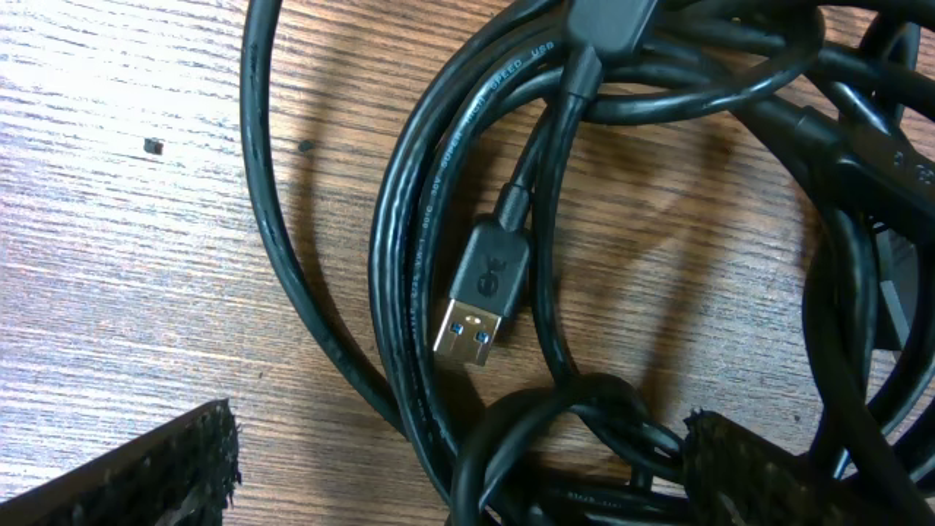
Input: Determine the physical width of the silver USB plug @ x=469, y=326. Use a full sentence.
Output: The silver USB plug @ x=469, y=326 measures 1.2 cm across.
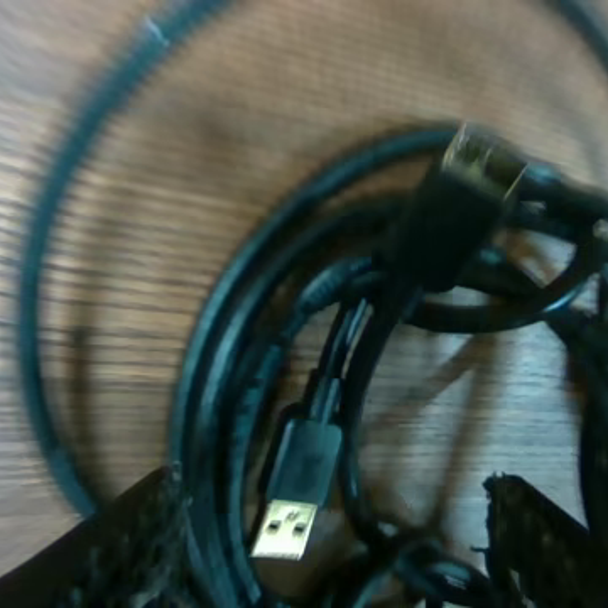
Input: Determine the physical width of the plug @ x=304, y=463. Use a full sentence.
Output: The plug @ x=304, y=463 measures 1.4 cm across.
